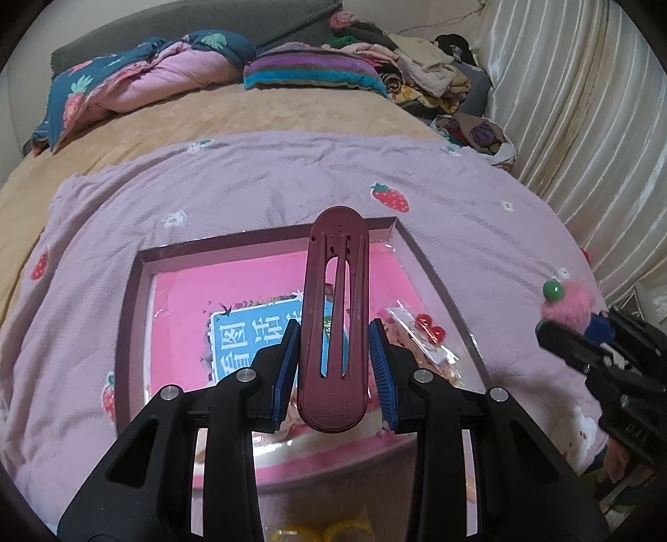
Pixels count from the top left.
**What's the as-the-crow-flies distance from the maroon hair clip at column 336, row 316 to the lilac strawberry-print blanket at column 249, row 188?**
29.3 centimetres

**Before the grasp: does the maroon hair clip fit within a 1 centimetre grip aperture? Write 1 for yes and 0 for no.**
0

**How far from the camera would you say the maroon hair clip is?**
11.8 centimetres

